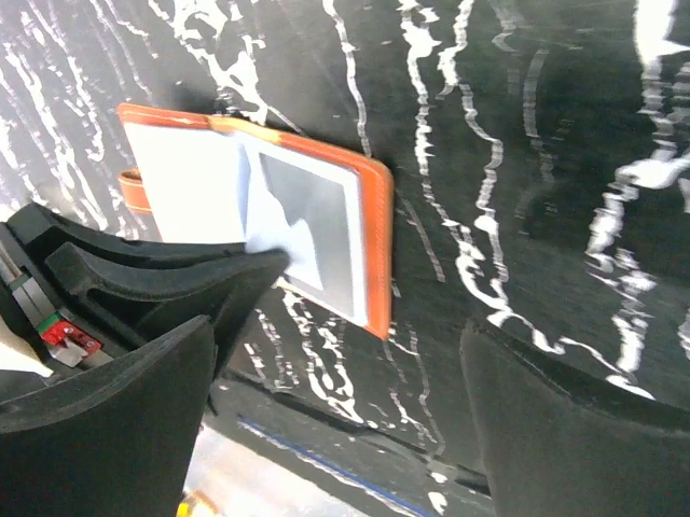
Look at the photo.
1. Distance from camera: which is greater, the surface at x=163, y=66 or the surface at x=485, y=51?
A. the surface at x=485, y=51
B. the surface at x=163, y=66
B.
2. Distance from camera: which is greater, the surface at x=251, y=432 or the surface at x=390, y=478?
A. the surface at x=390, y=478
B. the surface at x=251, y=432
B.
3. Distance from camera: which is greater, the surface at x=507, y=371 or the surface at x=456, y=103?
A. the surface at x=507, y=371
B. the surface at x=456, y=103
B.
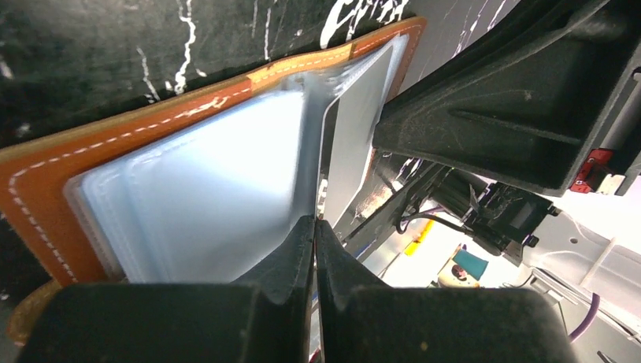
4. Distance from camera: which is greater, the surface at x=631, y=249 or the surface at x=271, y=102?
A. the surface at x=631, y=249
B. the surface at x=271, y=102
A.
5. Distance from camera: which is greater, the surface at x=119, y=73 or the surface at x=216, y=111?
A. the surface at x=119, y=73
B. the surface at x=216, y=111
B.
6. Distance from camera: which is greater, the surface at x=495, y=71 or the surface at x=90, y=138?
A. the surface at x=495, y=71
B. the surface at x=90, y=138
A.
